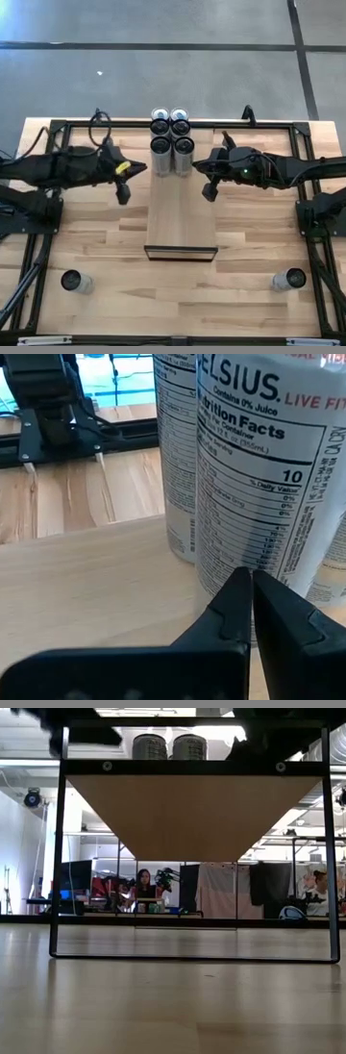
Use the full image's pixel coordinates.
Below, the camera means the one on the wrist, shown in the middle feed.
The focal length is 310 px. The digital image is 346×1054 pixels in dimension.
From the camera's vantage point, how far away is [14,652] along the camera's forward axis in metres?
0.179

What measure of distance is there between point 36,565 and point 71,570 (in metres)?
0.024

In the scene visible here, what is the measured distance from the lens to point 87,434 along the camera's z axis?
0.567 meters

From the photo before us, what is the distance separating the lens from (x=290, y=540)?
9.9cm

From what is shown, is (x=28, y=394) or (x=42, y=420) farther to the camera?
(x=42, y=420)

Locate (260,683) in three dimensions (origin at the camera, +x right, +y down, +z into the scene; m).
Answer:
(0.045, 0.081, 0.155)

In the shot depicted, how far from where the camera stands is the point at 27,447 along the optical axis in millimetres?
548

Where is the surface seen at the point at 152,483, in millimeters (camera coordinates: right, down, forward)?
(-31, -70, 514)

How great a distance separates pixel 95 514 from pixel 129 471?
0.109 metres

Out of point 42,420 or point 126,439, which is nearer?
point 42,420

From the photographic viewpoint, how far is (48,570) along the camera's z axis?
0.216m

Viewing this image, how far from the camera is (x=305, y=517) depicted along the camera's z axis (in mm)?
92

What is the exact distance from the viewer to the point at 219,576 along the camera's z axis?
0.125 m

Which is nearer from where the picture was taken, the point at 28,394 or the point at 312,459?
the point at 312,459

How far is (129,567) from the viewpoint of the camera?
0.214m

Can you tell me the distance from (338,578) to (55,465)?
50.4 cm
